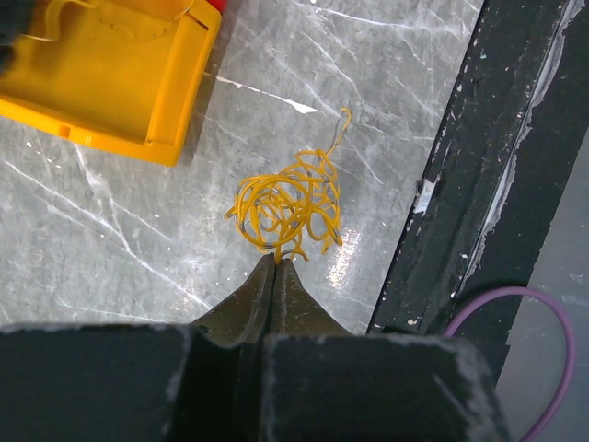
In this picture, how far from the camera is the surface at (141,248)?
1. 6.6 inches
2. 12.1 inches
2
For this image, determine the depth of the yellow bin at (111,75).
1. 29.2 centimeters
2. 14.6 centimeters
1
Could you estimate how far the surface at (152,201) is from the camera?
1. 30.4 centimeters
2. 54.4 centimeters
1
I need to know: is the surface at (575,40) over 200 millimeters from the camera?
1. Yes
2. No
1
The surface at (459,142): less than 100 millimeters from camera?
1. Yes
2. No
2
